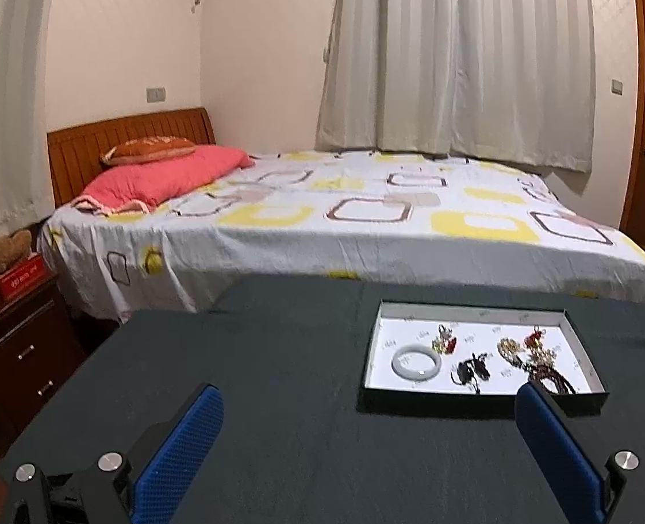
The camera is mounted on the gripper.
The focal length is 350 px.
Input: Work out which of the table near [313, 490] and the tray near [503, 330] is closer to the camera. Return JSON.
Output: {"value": "table"}
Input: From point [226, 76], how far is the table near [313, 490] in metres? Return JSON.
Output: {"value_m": 2.458}
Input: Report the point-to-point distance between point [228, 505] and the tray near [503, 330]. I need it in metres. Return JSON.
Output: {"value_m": 0.479}
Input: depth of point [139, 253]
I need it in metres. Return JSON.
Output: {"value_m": 0.952}
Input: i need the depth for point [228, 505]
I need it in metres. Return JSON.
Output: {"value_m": 0.286}
